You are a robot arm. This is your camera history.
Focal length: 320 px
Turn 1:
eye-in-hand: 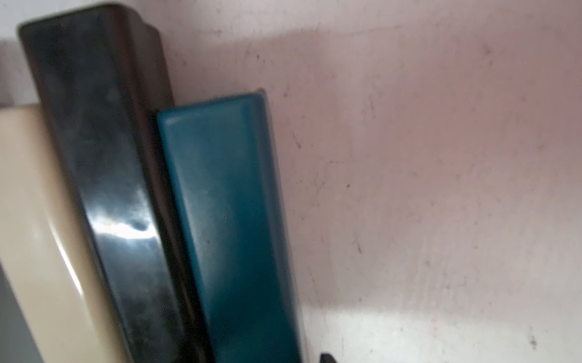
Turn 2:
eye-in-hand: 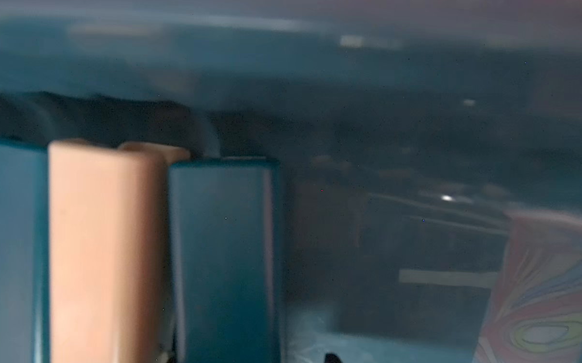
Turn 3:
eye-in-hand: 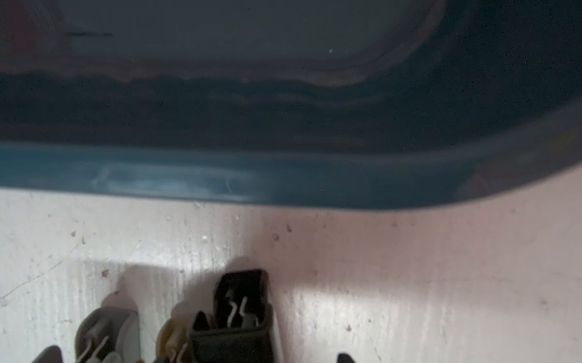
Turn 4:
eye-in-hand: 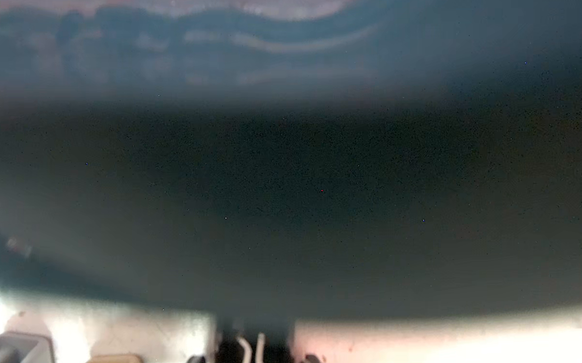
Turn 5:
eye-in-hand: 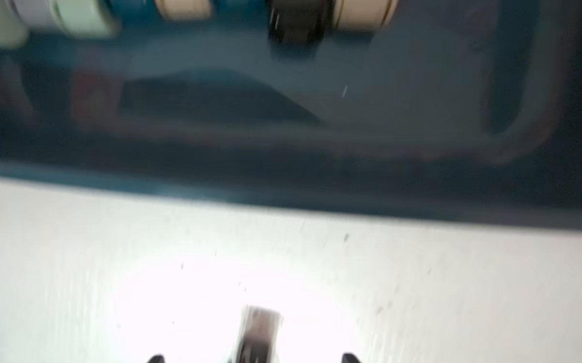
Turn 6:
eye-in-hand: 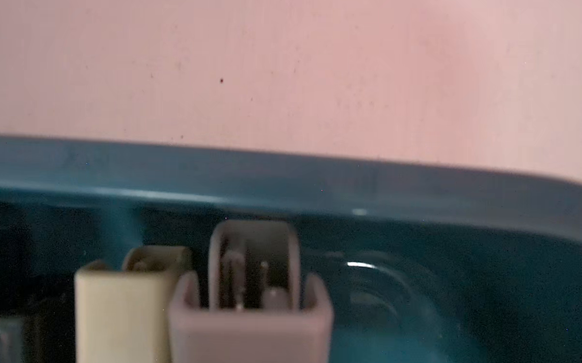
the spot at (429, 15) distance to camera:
12.1 centimetres
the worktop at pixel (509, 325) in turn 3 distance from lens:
12.9 centimetres
